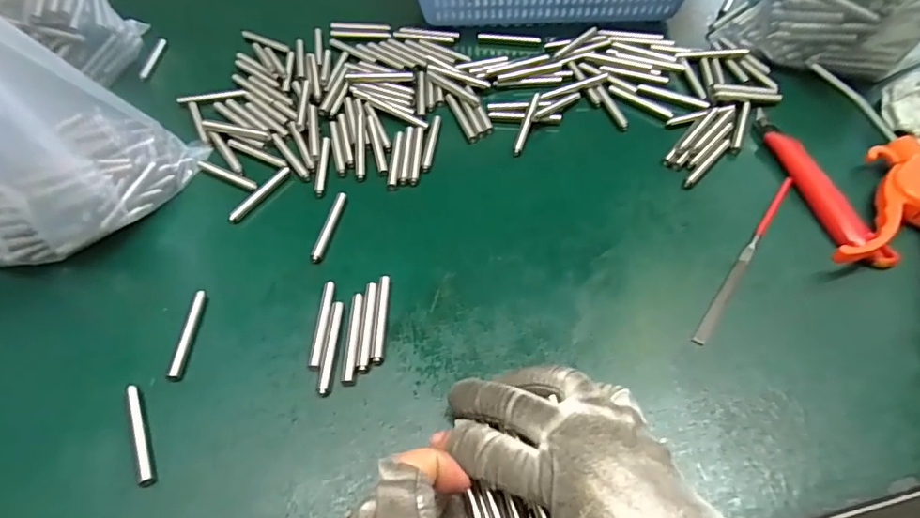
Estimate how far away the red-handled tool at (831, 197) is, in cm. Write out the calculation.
Opposite edges: (756, 116), (890, 268)
Actual size parallel to the image plane ≈ 14.2 cm
Size in the image = √((890 - 756)² + (268 - 116)²) = 203 px
Focal length ≈ 530 px
Distance = focal length × actual size / size in the image = 530 × 14.2 / 203 = 37.1 cm
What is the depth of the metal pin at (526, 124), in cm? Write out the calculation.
Opposite edges: (537, 92), (516, 157)
Actual size parallel to the image plane ≈ 5.4 cm
Size in the image = √((537 - 516)² + (157 - 92)²) = 68 px
Distance = focal length × actual size / size in the image = 530 × 5.4 / 68 = 42.1 cm
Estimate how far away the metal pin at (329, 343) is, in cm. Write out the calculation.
Opposite edges: (338, 301), (321, 396)
Actual size parallel to the image plane ≈ 5.7 cm
Size in the image = √((338 - 321)² + (396 - 301)²) = 97 px
Distance = focal length × actual size / size in the image = 530 × 5.7 / 97 = 31.1 cm
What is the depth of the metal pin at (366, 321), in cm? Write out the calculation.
Opposite edges: (372, 282), (362, 370)
Actual size parallel to the image plane ≈ 5.4 cm
Size in the image = √((372 - 362)² + (370 - 282)²) = 89 px
Distance = focal length × actual size / size in the image = 530 × 5.4 / 89 = 32.2 cm
